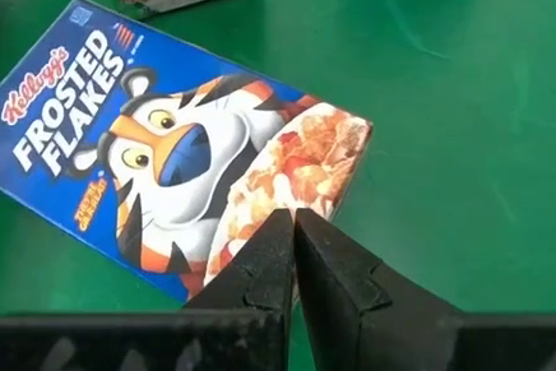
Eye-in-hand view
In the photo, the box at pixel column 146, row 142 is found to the left of the gripper.
